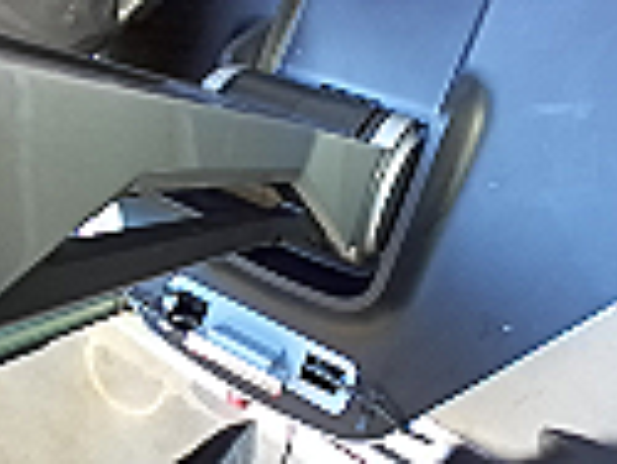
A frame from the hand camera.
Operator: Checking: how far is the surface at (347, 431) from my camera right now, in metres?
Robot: 0.417 m.
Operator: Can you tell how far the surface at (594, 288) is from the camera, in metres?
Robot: 0.331 m.
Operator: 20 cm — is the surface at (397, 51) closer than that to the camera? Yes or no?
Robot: No.
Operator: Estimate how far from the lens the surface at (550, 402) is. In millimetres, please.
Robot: 579 mm.
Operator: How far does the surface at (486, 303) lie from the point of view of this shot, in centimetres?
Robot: 35.8 cm.
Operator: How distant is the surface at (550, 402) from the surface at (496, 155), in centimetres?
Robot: 40.6 cm.
